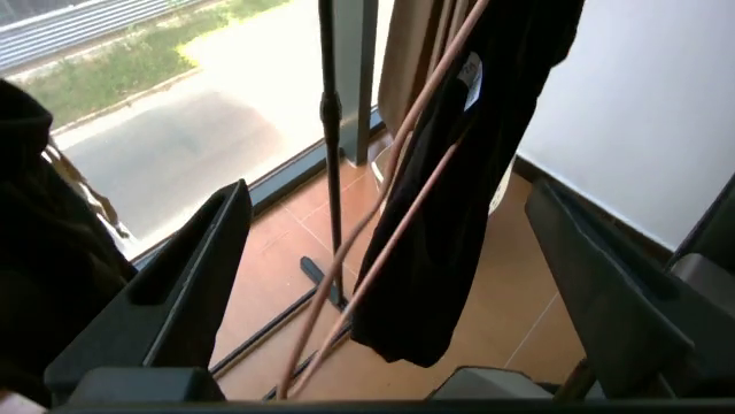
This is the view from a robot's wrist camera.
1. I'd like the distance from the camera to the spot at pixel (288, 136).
Roughly 147.1 centimeters.
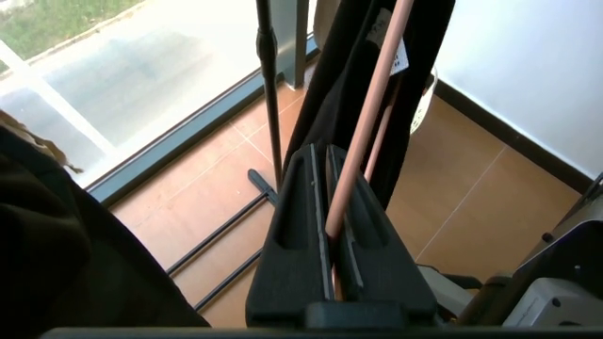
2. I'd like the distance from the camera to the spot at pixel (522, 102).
Roughly 117.1 centimeters.
